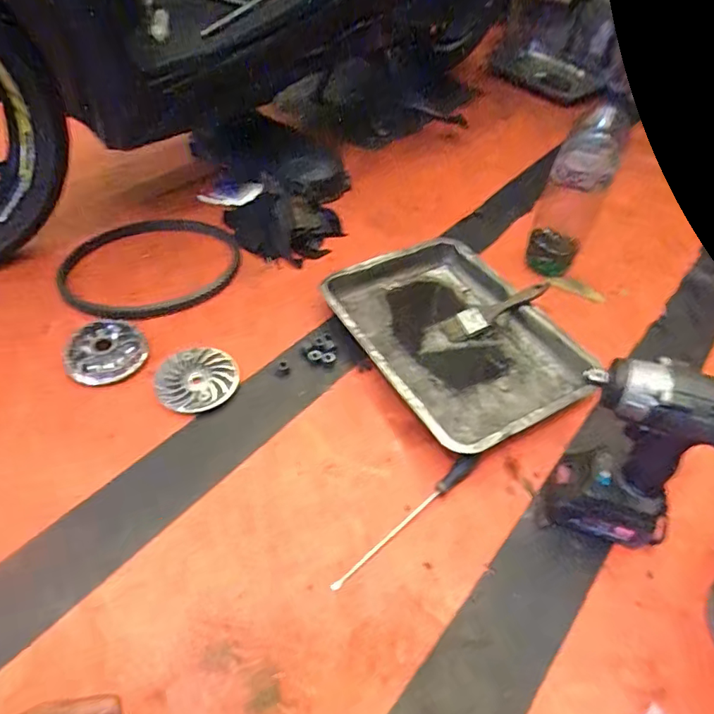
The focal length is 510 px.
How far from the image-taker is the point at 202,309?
2.734 feet

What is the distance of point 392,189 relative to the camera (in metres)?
1.071

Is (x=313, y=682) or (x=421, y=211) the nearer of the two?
(x=313, y=682)

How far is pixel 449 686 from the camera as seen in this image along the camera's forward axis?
1.656 feet

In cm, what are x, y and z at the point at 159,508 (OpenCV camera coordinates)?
(-25.0, 19.2, 64.6)

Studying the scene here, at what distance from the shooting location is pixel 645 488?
55.9cm

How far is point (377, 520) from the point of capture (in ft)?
2.044

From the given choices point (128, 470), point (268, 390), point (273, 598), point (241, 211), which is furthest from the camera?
point (241, 211)

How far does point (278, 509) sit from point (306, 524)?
0.040 metres

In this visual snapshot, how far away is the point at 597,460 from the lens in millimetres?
589

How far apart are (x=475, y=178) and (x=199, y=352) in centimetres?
76.9

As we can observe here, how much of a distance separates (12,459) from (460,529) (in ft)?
1.898

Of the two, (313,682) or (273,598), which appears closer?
(313,682)

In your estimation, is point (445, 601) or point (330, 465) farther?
point (330, 465)

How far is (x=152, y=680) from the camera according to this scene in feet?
1.621

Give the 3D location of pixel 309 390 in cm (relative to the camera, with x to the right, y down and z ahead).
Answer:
(-6.9, 5.0, 75.1)

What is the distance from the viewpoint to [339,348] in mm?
784

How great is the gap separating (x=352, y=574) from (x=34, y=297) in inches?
25.99

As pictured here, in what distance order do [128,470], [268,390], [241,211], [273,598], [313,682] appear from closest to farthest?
1. [313,682]
2. [273,598]
3. [128,470]
4. [268,390]
5. [241,211]

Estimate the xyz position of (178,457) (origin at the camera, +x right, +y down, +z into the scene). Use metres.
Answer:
(-0.234, 0.132, 0.670)

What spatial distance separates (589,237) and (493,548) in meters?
0.841

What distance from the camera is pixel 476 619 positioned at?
0.547m

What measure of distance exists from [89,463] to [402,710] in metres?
0.462
